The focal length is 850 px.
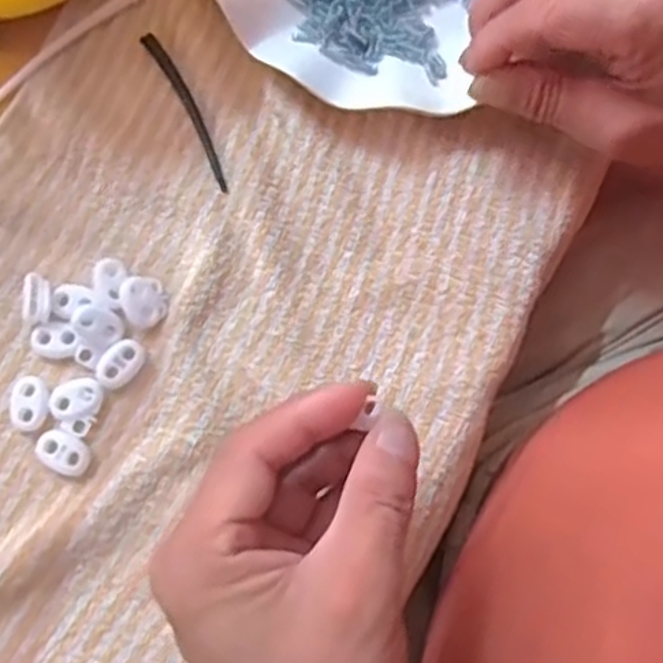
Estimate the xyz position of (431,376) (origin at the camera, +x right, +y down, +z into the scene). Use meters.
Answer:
(0.041, 0.018, 0.359)

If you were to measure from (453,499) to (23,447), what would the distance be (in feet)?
0.585

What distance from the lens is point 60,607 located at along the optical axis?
339 mm

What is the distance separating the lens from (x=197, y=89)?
385mm

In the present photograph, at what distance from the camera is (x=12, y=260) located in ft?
1.213

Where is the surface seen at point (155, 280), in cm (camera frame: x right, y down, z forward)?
(-7.6, -2.3, 36.5)

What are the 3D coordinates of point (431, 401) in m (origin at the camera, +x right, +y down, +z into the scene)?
(0.041, 0.028, 0.357)

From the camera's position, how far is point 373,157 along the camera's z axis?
0.380 m

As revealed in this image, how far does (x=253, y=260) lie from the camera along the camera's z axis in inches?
14.53

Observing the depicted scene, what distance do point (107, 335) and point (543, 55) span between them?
0.698 ft

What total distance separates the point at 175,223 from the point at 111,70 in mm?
83

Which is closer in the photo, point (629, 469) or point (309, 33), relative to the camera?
point (629, 469)

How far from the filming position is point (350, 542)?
0.256 metres

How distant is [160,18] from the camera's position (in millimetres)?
393

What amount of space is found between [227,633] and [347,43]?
0.257 metres

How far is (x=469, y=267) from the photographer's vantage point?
369mm

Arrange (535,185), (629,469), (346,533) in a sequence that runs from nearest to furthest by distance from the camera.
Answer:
(346,533), (629,469), (535,185)

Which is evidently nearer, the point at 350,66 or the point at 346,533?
the point at 346,533

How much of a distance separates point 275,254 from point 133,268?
0.063m

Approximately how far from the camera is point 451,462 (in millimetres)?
355

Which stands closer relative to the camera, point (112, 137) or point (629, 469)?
point (629, 469)

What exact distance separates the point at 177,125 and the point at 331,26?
0.084 metres

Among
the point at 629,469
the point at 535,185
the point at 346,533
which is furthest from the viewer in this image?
the point at 535,185
